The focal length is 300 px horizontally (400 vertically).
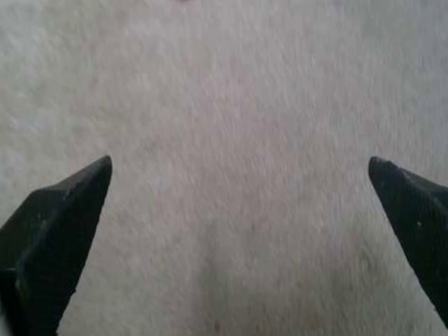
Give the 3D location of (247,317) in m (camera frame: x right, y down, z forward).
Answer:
(0.015, 0.073, 0.194)

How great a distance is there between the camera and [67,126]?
254mm

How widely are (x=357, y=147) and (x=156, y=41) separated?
20.4 cm

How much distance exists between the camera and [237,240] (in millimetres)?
216

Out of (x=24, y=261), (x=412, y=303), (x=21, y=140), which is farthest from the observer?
(x=21, y=140)

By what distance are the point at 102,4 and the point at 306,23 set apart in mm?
222

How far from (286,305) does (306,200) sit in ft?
0.204

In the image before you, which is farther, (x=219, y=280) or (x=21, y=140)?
(x=21, y=140)

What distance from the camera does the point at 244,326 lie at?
0.192m

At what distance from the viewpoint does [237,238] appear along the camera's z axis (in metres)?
0.216

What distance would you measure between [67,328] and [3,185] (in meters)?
0.110

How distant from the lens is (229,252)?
0.212 meters

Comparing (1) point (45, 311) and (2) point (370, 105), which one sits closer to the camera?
(1) point (45, 311)

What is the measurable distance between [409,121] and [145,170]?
22.8cm

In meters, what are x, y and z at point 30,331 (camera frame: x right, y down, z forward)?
(-0.048, 0.031, 0.072)

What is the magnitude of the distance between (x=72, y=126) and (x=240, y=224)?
16.1 cm

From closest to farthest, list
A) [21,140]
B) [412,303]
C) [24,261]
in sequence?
[24,261] → [412,303] → [21,140]

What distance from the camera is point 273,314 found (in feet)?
0.641

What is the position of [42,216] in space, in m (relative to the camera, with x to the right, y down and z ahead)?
(-0.051, 0.010, 0.080)

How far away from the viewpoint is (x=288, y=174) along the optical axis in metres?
0.238

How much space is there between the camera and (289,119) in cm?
25.9

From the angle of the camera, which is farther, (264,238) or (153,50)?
(153,50)

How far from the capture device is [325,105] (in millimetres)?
265
